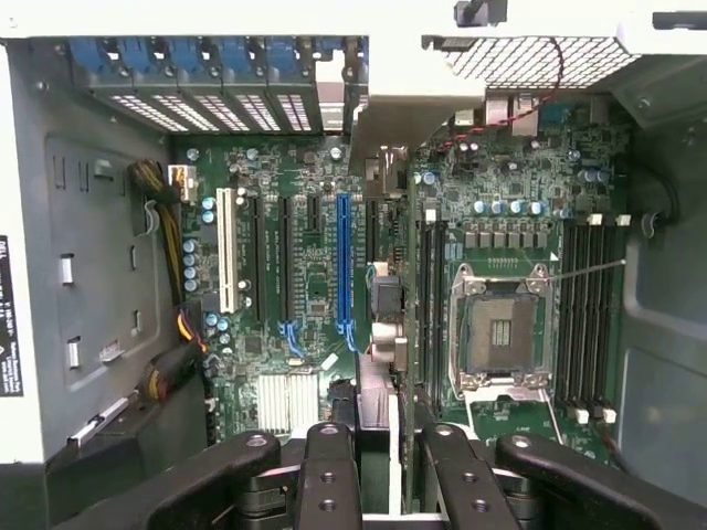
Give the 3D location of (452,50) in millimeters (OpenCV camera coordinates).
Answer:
(42, -92, 181)

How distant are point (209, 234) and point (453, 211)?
0.17m

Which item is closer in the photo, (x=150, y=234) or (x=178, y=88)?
(x=178, y=88)

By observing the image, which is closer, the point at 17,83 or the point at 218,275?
the point at 17,83

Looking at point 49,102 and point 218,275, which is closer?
point 49,102

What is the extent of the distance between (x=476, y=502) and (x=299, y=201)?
25.6 cm

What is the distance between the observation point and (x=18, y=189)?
164mm

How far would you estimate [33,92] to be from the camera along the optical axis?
0.17 m

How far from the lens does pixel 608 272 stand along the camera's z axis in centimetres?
31.7

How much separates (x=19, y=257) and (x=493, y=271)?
277 mm

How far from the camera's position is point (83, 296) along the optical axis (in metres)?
0.20

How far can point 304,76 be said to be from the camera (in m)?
0.20

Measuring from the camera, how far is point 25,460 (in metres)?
0.17

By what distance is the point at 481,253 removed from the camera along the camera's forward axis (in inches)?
12.43

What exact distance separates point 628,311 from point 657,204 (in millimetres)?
81

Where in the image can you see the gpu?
(387,331)

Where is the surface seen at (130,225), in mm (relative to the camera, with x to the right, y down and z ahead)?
(-129, -26, 252)

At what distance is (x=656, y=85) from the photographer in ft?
0.75
